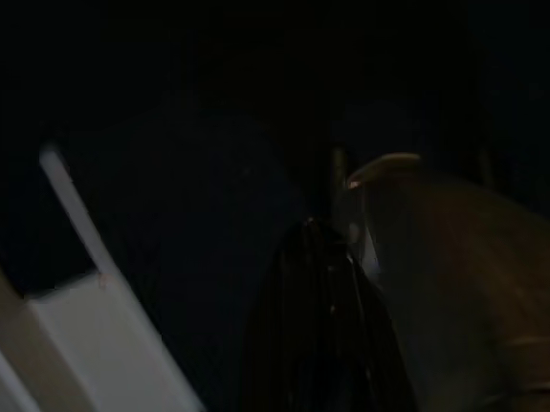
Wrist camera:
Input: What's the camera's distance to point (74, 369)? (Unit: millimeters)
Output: 698
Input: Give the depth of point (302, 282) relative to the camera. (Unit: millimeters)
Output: 82
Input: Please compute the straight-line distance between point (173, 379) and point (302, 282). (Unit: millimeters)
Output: 717
